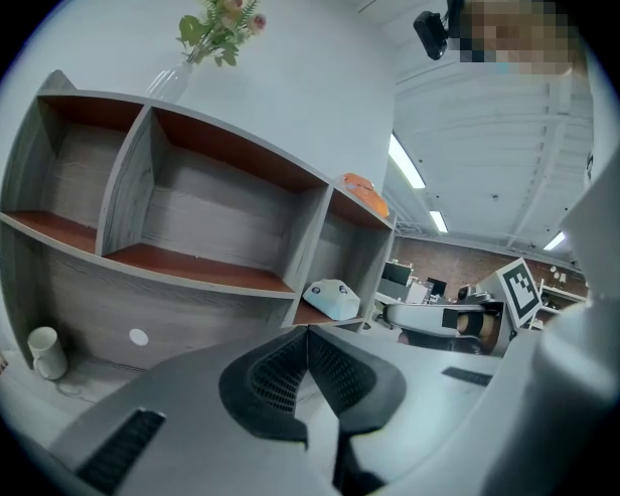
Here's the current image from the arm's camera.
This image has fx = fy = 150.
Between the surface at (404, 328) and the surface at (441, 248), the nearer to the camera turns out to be the surface at (404, 328).
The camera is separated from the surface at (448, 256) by 3.7 m.
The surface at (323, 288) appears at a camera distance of 0.4 m.
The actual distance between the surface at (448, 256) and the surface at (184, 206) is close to 5.7 m.
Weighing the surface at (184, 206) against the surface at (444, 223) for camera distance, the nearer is the surface at (184, 206).
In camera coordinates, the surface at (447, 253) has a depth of 3.7 m.
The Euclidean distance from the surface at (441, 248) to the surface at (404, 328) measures 5.5 m.
